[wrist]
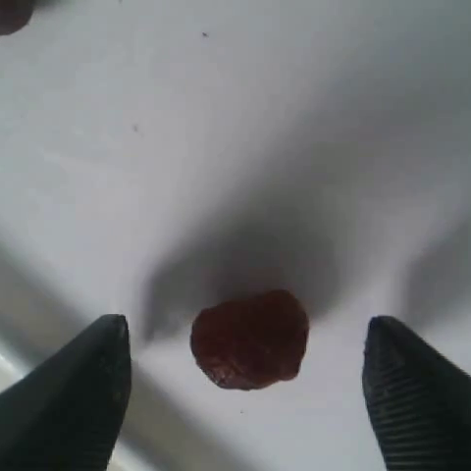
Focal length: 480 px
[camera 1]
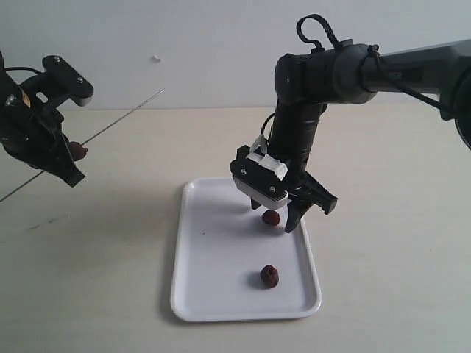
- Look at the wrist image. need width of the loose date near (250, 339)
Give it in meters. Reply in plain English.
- Looks like 0.029 m.
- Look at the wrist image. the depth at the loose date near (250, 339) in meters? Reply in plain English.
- Roughly 0.110 m.
